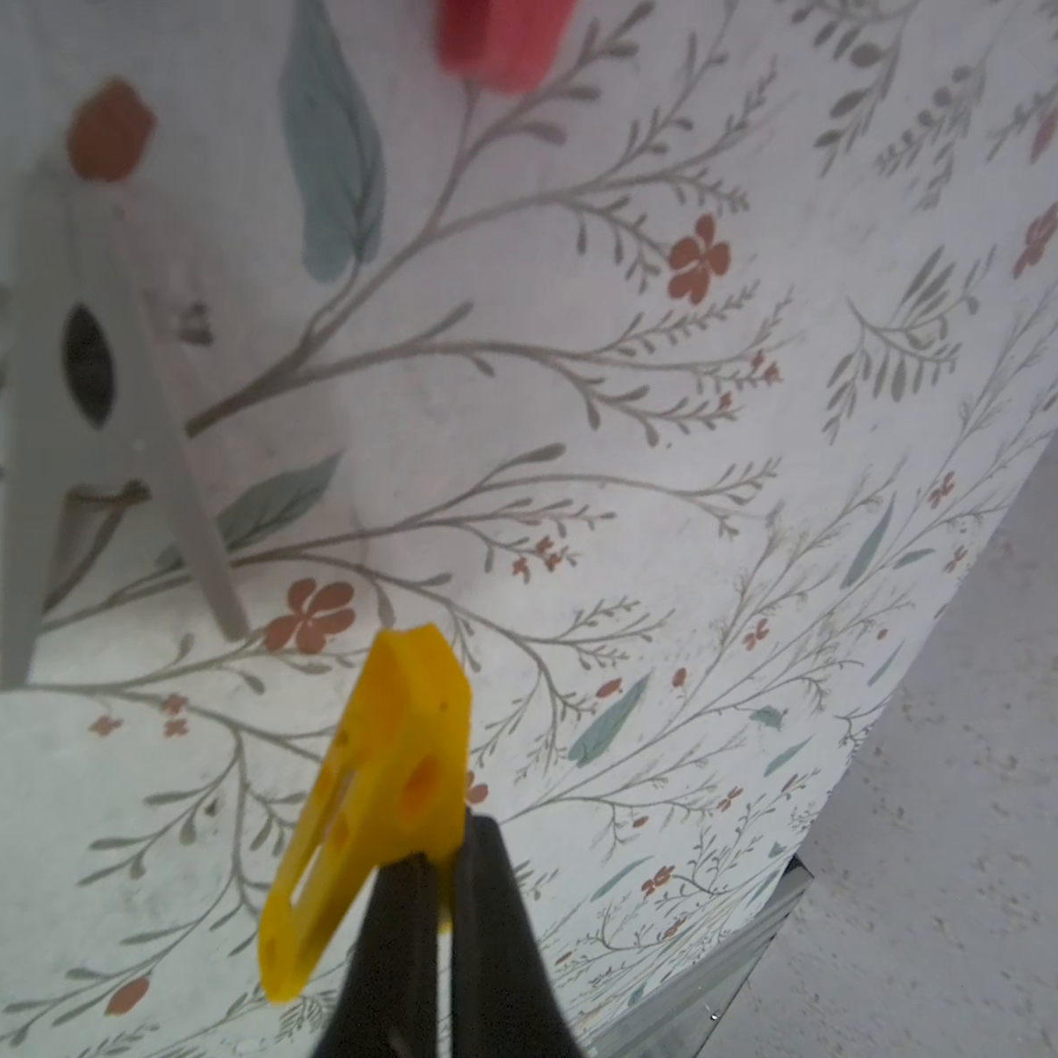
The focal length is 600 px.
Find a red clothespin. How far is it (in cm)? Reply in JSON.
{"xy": [499, 32], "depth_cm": 6.3}
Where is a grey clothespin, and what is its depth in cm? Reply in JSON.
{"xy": [97, 427], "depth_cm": 6.3}
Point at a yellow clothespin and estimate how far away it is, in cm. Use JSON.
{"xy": [381, 811], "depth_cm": 7.5}
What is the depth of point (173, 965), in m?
0.13
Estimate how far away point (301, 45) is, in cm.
6.6
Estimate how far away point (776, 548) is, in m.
0.17
